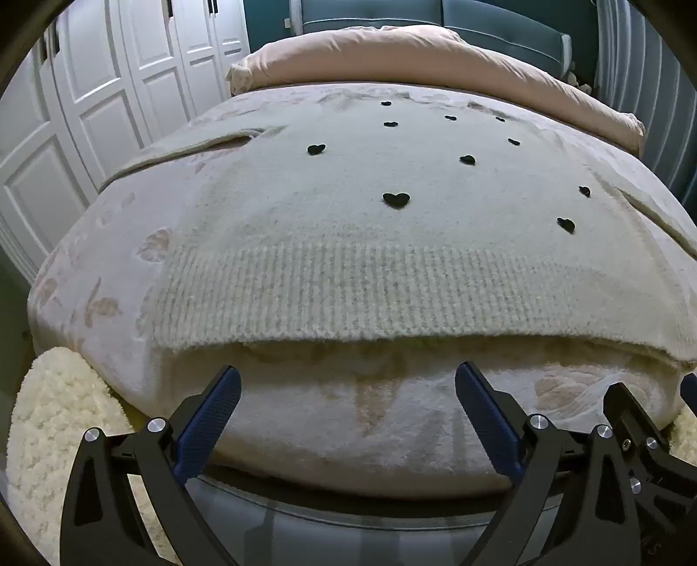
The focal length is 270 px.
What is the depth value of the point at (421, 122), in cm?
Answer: 33.2 centimeters
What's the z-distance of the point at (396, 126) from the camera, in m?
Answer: 0.318 meters
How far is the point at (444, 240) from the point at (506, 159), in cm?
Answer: 19.7 centimeters
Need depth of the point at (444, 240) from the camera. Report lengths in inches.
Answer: 6.4 inches
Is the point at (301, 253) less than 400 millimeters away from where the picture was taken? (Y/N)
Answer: Y
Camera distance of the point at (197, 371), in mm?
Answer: 123 millimeters
